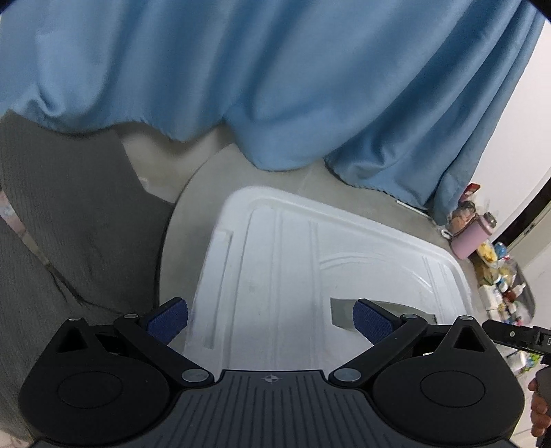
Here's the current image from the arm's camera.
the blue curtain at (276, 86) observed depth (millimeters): 543
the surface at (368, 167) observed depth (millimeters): 656
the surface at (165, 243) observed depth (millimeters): 373
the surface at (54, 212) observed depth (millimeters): 411
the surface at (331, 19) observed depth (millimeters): 409
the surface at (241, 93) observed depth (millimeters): 587
